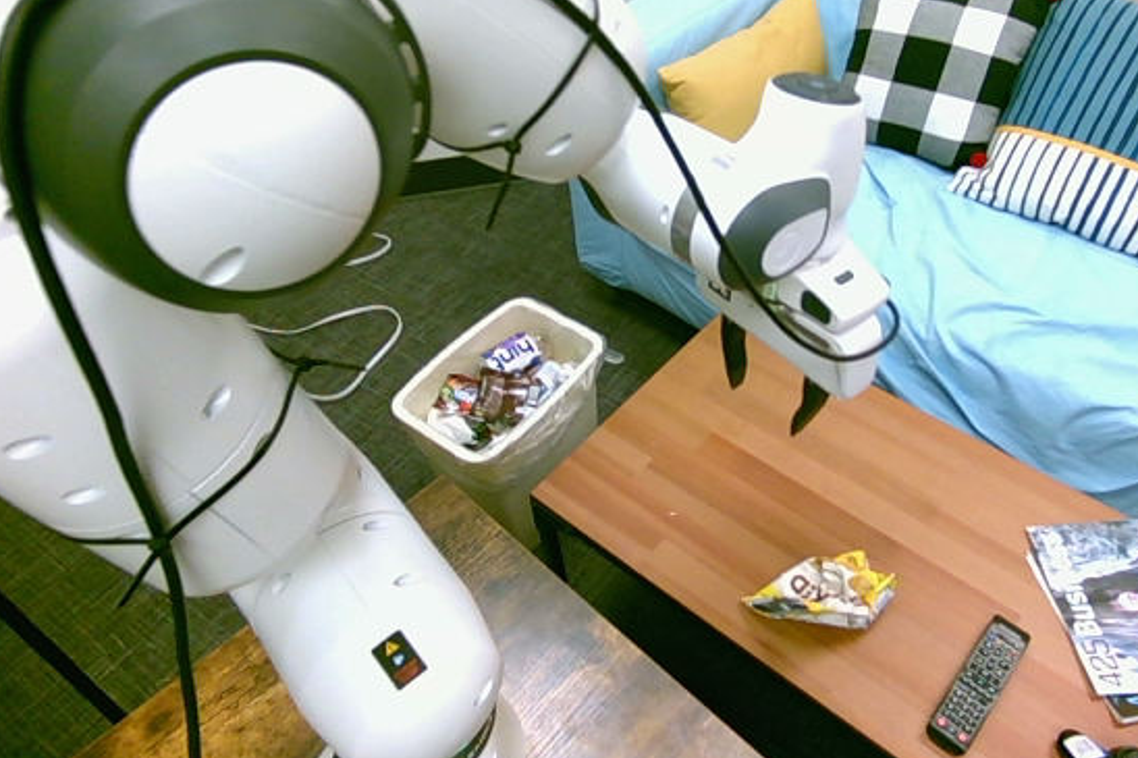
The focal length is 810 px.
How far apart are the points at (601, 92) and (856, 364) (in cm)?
38.9
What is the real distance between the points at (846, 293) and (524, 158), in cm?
35.2
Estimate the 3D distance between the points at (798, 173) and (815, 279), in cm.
11.2
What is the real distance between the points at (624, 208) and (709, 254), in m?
0.087
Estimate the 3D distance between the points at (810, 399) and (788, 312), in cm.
9.2
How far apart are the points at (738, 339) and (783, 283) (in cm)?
15.0
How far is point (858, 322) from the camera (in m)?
0.676
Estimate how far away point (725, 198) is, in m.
0.560
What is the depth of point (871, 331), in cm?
68.1
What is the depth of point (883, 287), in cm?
67.4
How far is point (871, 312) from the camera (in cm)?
67.4
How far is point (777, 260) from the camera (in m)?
0.586
